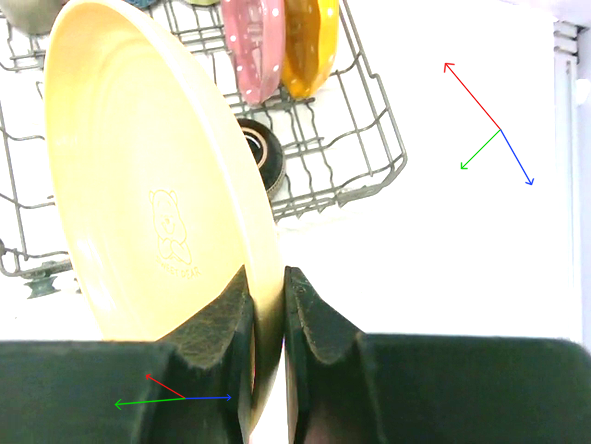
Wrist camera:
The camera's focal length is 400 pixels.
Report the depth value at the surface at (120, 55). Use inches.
About 6.4 inches

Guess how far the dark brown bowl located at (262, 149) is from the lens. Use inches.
About 17.6 inches

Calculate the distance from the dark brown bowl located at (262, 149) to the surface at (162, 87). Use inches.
About 11.5 inches

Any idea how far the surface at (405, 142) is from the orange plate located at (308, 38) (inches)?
About 8.7 inches

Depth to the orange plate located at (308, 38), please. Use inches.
About 16.2 inches

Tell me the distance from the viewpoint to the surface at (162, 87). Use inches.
About 6.1 inches

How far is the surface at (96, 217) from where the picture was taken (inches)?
About 9.0 inches

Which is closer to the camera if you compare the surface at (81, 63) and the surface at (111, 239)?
The surface at (81, 63)

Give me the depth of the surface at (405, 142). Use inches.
About 22.2 inches

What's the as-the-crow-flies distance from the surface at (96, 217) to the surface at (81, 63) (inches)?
About 3.5 inches

